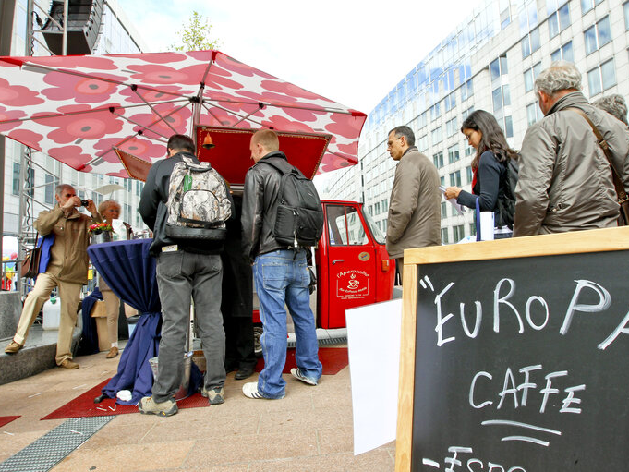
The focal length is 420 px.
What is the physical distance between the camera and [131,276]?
3.49 m

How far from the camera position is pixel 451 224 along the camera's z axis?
147 ft

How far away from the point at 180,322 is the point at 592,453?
8.69 ft

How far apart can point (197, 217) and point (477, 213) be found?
190 cm

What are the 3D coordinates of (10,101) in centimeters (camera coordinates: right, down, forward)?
(-300, -133, 422)

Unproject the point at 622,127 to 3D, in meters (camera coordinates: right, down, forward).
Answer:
(1.49, -0.53, 2.01)

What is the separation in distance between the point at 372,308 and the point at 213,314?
1984 mm

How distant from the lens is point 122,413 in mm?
3157

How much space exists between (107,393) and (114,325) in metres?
2.16

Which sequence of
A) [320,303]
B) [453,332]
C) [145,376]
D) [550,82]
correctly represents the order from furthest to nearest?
1. [320,303]
2. [145,376]
3. [550,82]
4. [453,332]

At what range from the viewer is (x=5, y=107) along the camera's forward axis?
4.29 meters

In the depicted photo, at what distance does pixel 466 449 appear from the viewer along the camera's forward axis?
1350 mm

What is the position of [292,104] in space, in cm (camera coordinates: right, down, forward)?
(-24, -145, 466)

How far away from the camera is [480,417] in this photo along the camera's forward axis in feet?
4.43

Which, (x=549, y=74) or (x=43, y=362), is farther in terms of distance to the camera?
(x=43, y=362)

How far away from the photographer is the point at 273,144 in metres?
3.65

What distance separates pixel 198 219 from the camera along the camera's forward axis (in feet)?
10.0

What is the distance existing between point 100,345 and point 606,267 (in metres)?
6.13

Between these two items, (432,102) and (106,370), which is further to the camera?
(432,102)

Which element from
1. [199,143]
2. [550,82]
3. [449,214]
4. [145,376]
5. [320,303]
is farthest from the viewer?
[449,214]

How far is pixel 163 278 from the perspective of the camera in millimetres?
3145

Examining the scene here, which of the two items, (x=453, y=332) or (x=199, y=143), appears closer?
(x=453, y=332)

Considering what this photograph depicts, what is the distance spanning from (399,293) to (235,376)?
11.4 feet
